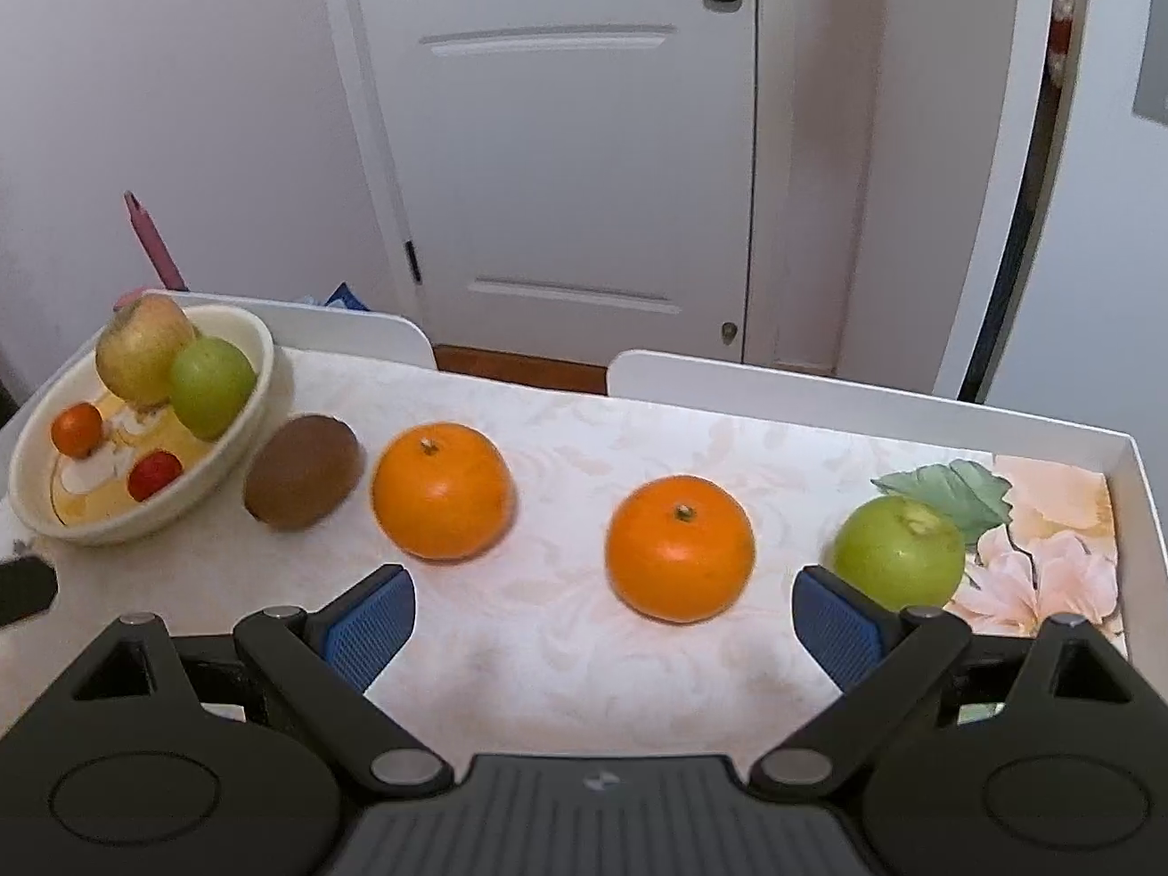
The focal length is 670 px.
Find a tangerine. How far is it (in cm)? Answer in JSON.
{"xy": [681, 538], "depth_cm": 24.0}
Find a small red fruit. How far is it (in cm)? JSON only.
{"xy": [156, 470], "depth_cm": 29.9}
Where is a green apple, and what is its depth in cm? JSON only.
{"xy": [899, 551], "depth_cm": 22.2}
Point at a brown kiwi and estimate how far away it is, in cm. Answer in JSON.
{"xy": [305, 470], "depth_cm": 29.5}
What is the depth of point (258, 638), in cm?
8.1
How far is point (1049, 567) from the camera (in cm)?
25.3
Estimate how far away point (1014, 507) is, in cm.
27.7
